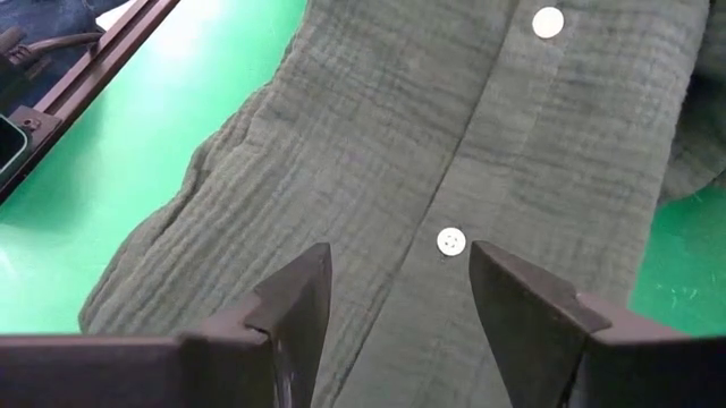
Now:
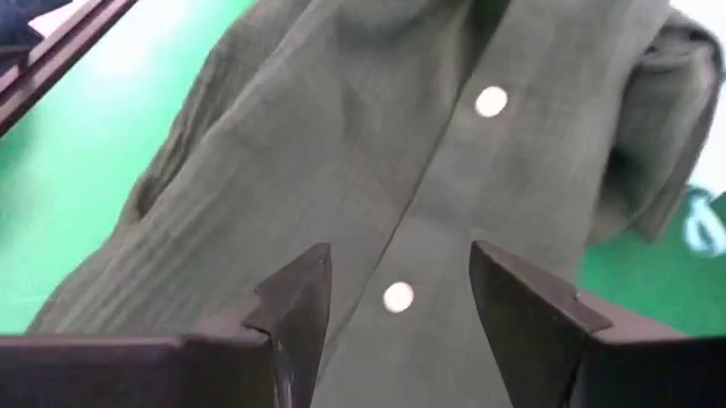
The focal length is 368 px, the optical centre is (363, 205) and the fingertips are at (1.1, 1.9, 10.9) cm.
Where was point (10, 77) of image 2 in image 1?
[83, 63]
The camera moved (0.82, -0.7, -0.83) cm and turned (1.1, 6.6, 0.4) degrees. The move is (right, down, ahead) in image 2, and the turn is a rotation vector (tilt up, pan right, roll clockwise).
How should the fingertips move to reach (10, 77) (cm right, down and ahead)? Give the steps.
Match in image 1: (83, 63)
Lens distortion: small
With the camera's turn undone = (83, 63) rotated by (-1.1, -6.6, -0.4) degrees = (11, 59)
Shift in y = 59 - 77 = -18 px
Pixels from centre = 59 - 205 = -146 px
Depth = (focal length · move down - pixels from centre · move ahead) / shift = (368 · (-0.7) - (-146) · (-0.83)) / (-18) = (-257.6 - 121.18) / (-18) = -378.78 / (-18) = 21.0 cm
Right of the camera ≈ -20.3 cm
Down from the camera ≈ -7.4 cm
Offset = (right, down, depth) - fingertips = (-20.3, -7.4, 21.0) - (1.1, 1.9, 10.9) = (-21.4, -9.3, 10.1) cm
Between the fingers? no
